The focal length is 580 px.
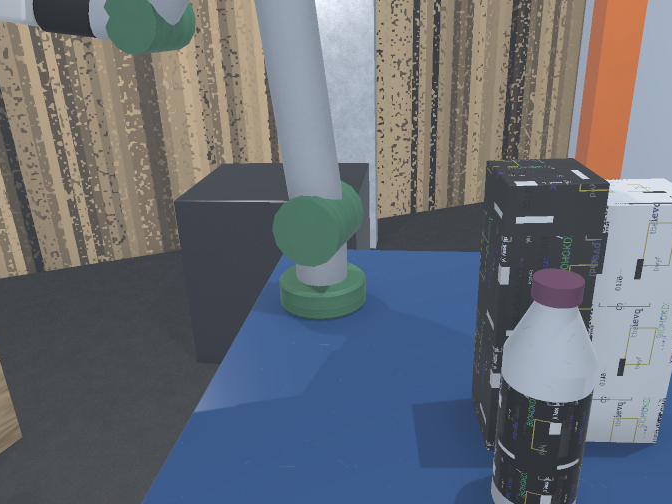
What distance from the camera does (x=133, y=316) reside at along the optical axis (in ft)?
8.10

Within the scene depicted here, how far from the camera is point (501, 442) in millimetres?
399

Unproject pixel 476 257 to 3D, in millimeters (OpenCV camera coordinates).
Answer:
(202, 8, 837)

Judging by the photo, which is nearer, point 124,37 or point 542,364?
point 542,364

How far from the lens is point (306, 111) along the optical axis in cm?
61.5

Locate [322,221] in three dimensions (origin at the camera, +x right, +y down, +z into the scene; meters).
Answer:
(-0.015, -0.033, 0.637)

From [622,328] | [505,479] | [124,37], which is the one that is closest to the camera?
[505,479]

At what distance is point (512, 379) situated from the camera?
0.37 metres

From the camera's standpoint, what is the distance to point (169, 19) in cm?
73.3

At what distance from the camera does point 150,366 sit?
6.907 feet

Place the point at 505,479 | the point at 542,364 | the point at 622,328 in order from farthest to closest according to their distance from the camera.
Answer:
the point at 622,328
the point at 505,479
the point at 542,364

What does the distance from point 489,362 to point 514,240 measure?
108 mm

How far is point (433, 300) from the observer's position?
2.357 ft

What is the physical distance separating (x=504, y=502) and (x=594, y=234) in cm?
19.7

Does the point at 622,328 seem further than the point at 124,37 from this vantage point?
No

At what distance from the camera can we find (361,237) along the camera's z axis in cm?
201.7

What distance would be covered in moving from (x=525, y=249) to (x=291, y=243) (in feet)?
1.03

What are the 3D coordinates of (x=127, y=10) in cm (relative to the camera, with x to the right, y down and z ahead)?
(-26.2, -30.3, 72.4)

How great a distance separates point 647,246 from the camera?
41.1 centimetres

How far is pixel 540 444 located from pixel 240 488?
0.731 feet

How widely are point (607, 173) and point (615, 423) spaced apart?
1545 millimetres

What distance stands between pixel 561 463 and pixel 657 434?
0.475ft
